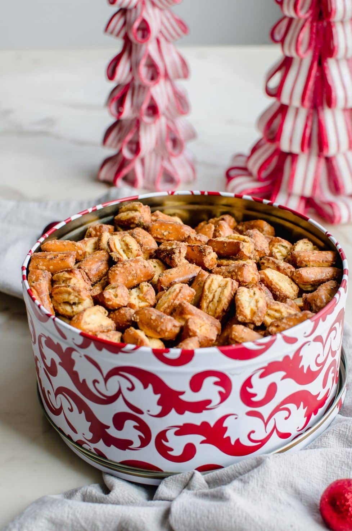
Operator: Do you know how wide the decorative tin @ (187, 383) is? No need to be exact.
Robot: 16 cm
Operator: what is distance between the decorative tin @ (187, 383) and the seasoned pretzel @ (315, 277)
No need to be exact.
Robot: 12 cm
Operator: Give me a length estimate for the pile of pretzel bites. No need to be exact.
Robot: 18 cm
Operator: What's the end-to-end length of the seasoned pretzel @ (315, 277)? No need to be exact.
Robot: 3 cm
